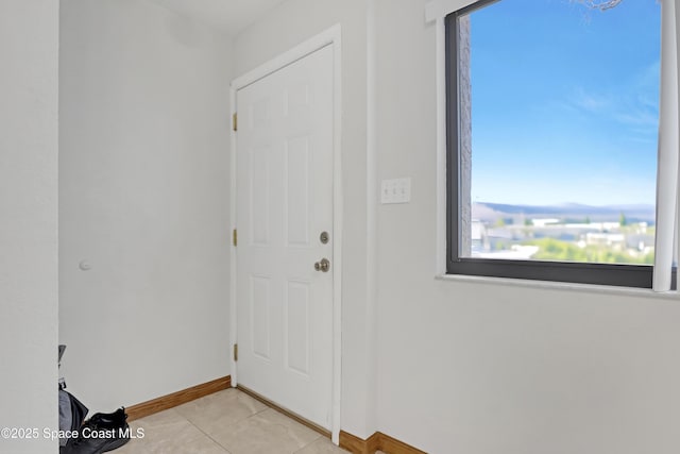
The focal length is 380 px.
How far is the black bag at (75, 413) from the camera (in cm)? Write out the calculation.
Endpoints: (61, 387), (62, 447)
True span ≈ 23.3 cm
Span in pixels = sqrt((62 - 61)^2 + (447 - 387)^2) = 60 px
Depth = focal length * true span / span in pixels = 380 * 23.3 / 60 = 147.6 cm
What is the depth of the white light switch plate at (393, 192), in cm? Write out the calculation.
Endpoints: (380, 190), (410, 190)
True span ≈ 14.0 cm
Span in pixels = 410 - 380 = 30 px
Depth = focal length * true span / span in pixels = 380 * 14.0 / 30 = 177.3 cm
